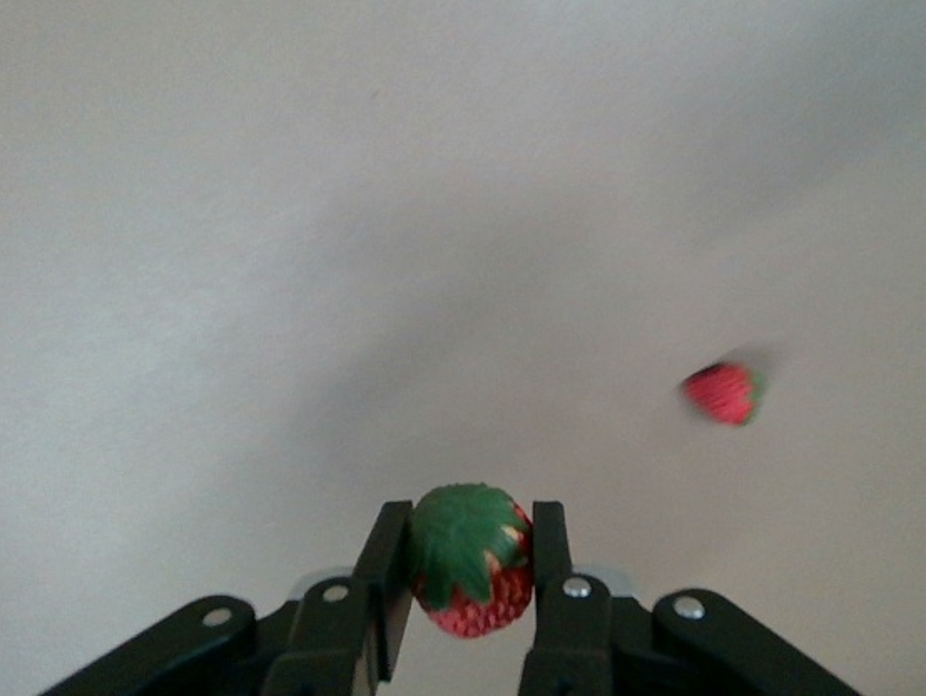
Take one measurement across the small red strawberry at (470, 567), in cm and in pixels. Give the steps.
True size ≈ 3.2 cm
Endpoints: (470, 484), (470, 636)
Apparent size = 636 - 484 = 152 px
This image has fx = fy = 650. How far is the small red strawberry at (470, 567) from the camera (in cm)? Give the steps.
Depth = focal length * true size / apparent size = 650 * 3.2 / 152 = 13.7 cm
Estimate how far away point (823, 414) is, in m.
0.343
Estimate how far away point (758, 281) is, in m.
0.321
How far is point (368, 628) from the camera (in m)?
0.111
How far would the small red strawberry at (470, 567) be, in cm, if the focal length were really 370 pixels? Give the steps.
Depth = focal length * true size / apparent size = 370 * 3.2 / 152 = 7.8 cm
